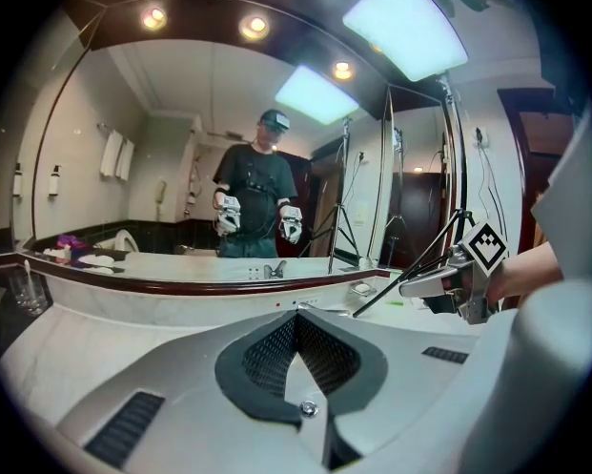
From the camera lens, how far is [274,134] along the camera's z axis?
0.789m

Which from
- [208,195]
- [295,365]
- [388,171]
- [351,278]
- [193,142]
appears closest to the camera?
[295,365]

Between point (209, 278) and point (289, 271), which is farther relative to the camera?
point (289, 271)

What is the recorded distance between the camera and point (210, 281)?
301 millimetres

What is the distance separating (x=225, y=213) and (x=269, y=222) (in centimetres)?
35.9

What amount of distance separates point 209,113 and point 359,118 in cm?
165.7

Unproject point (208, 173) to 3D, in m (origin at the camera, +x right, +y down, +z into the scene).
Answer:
(-1.270, -0.927, 1.798)

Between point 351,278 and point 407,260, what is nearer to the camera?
point 351,278

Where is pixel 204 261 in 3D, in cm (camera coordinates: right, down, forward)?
(-52.2, 14.2, 73.6)

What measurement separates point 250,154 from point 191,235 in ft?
5.581

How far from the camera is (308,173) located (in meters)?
1.976

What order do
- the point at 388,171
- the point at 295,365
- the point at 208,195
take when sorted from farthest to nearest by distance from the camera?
the point at 208,195
the point at 388,171
the point at 295,365

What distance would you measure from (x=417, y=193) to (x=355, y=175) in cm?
51.4

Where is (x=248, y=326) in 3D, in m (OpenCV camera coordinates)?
(-0.030, 0.057, 0.080)

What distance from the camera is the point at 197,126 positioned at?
4.033 feet

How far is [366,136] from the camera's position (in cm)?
102.7

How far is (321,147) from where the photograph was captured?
1882mm

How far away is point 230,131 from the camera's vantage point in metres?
1.493

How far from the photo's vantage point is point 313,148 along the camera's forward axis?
187.5 cm

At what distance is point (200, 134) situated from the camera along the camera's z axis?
1280mm

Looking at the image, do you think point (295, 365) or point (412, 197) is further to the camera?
point (412, 197)

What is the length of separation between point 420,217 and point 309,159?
169.7cm

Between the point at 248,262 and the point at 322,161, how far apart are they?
173.7 cm
